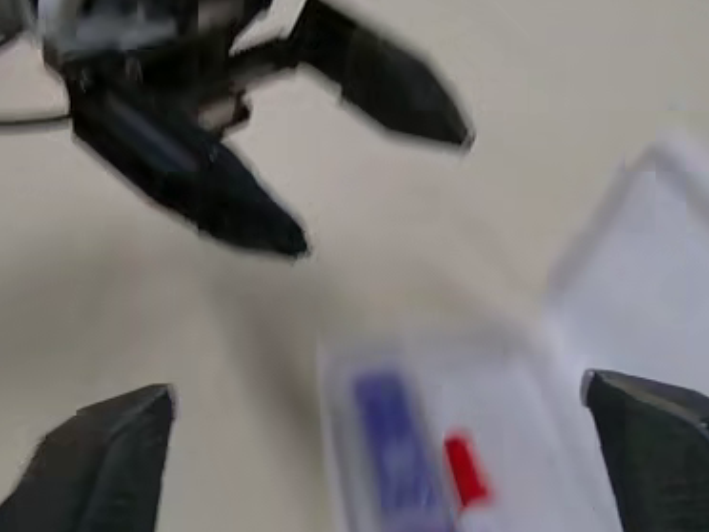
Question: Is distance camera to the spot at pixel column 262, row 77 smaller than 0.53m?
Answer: Yes.

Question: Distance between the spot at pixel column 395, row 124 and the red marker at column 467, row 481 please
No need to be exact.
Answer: 0.13m.

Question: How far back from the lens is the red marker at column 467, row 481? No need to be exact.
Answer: 0.26m.

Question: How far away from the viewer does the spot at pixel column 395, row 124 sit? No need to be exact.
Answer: 0.27m.

